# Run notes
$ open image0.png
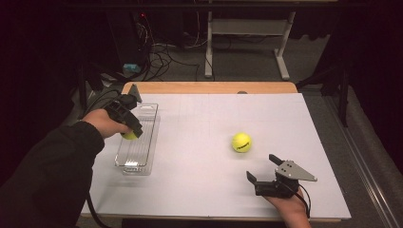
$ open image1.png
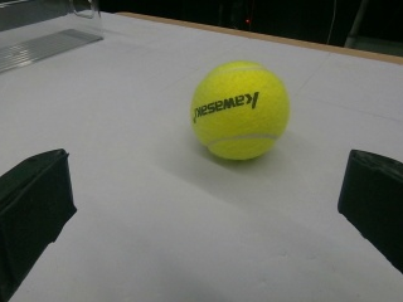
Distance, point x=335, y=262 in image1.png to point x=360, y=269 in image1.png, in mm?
roughly 11mm
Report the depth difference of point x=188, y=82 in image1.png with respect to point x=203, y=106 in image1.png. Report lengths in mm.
roughly 134mm
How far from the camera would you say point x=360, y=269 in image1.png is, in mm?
roughly 139mm
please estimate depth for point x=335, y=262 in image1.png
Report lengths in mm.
roughly 142mm
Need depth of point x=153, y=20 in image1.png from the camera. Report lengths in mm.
roughly 532mm
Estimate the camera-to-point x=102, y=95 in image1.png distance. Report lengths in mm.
roughly 277mm
